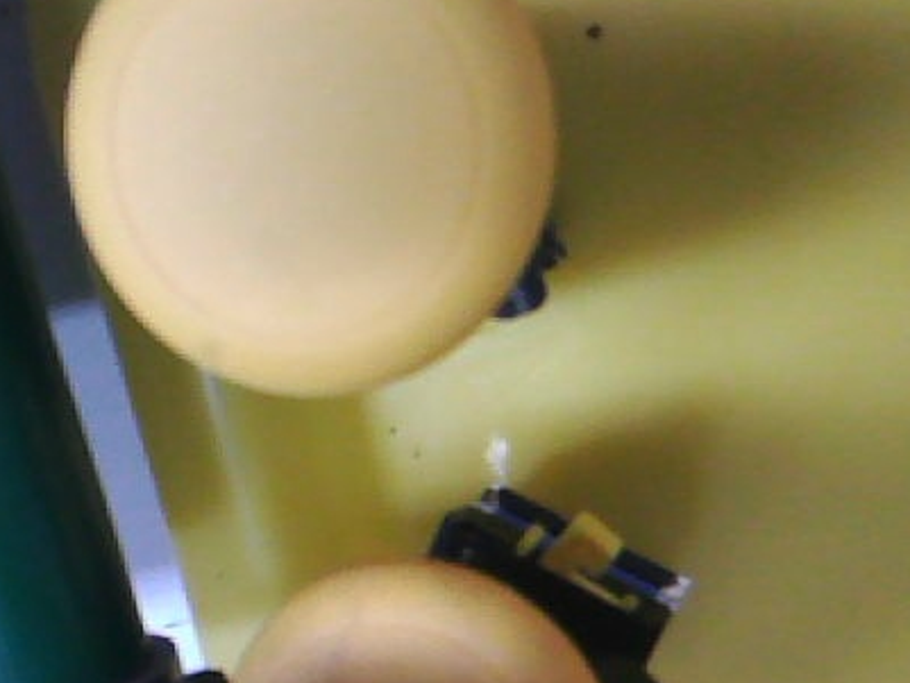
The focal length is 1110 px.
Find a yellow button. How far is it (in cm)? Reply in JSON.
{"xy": [309, 112], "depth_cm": 8.6}
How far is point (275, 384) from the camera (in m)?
0.094
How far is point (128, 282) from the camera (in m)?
0.093
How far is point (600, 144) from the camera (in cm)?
15.5
